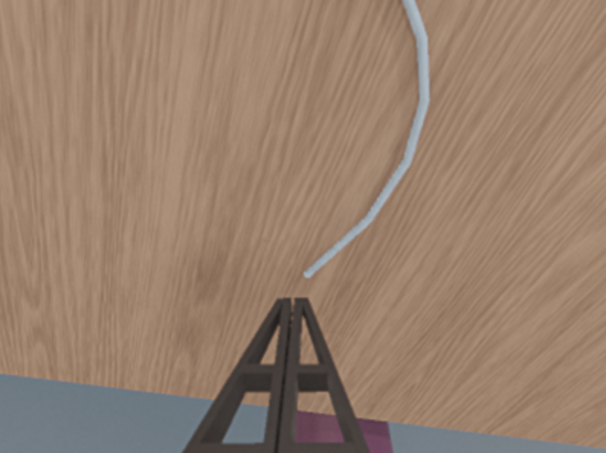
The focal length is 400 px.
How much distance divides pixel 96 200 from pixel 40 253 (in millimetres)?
42

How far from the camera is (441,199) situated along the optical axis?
0.166 metres

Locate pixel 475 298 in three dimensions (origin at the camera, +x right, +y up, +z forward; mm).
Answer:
(90, -37, 204)

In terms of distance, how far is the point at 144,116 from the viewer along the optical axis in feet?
0.472

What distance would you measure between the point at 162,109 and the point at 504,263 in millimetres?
164

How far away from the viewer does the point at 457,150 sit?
15.2 cm

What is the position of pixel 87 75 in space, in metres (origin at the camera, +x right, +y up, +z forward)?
(-0.070, 0.049, 0.135)

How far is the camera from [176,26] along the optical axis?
12.6 cm

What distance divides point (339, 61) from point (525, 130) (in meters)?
0.076

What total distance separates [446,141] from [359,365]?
0.147m

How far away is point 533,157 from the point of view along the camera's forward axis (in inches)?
6.05

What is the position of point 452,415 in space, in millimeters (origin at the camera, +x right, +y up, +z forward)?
(105, -132, 279)

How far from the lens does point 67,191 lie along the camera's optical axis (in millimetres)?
163

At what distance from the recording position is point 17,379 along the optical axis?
5.504 feet

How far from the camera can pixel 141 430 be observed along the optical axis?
195.7 cm

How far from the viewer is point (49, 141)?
15.0 centimetres

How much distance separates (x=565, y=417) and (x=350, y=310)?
20.6 centimetres
